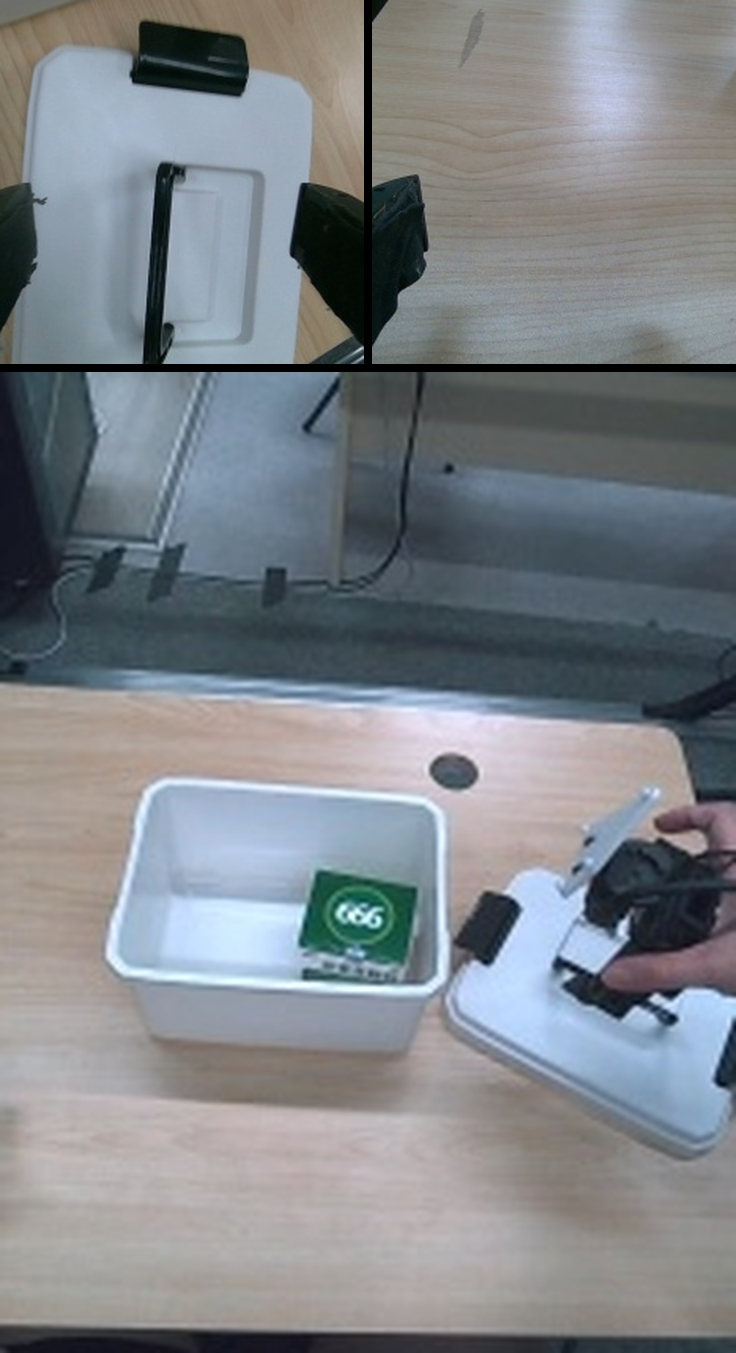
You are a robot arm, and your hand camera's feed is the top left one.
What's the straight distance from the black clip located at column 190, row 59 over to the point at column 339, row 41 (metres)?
0.140 m
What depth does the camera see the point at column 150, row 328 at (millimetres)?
165 mm
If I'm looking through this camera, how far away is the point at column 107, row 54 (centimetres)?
18.9 cm
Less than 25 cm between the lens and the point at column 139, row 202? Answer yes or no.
yes
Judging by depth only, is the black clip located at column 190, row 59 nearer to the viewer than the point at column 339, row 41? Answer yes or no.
yes
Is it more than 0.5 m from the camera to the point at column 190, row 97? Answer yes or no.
no
